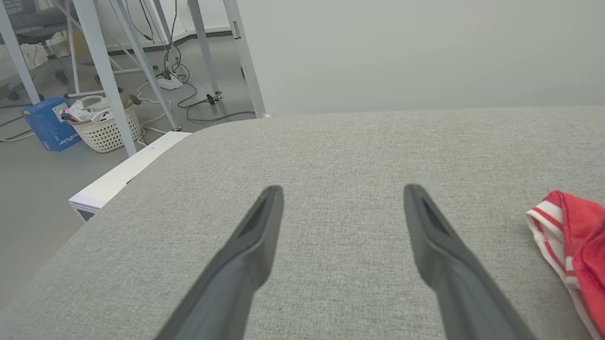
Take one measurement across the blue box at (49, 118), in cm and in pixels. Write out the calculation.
Actual span ≈ 22.5 cm
Opposite edges: (42, 101), (63, 149)
Span in pixels = √((63 − 42)² + (149 − 101)²) = 52 px
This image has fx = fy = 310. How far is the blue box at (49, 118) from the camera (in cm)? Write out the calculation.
Distance from the camera = focal length × actual span ÷ span in pixels = 310 × 22.5 ÷ 52 = 134.1 cm
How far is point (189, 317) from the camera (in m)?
0.060
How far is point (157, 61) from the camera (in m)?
2.281
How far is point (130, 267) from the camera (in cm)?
25.5
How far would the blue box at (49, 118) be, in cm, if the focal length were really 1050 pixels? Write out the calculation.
Distance from the camera = focal length × actual span ÷ span in pixels = 1050 × 22.5 ÷ 52 = 454.3 cm
